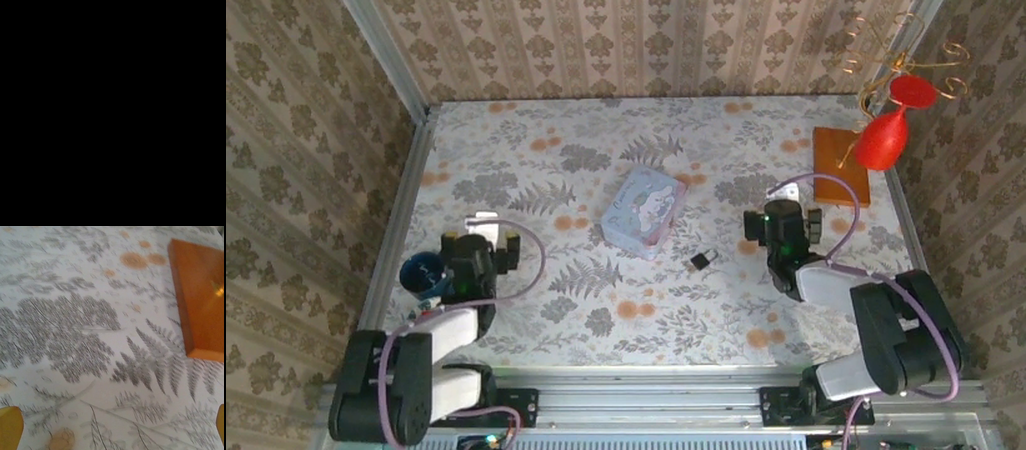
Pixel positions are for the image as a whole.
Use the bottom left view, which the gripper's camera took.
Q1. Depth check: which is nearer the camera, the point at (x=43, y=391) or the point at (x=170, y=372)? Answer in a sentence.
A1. I'd say the point at (x=43, y=391).

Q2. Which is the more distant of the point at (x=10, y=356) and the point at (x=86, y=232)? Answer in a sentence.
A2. The point at (x=86, y=232) lies farther out.

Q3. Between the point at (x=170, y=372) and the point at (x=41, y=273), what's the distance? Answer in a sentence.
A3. It comes to 18.7 cm.

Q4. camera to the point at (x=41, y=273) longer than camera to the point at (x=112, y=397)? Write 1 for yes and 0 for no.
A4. 1

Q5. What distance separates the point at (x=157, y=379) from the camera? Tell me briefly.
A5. Approximately 19.1 cm.

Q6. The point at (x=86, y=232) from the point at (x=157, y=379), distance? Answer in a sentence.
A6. I get 25.1 cm.

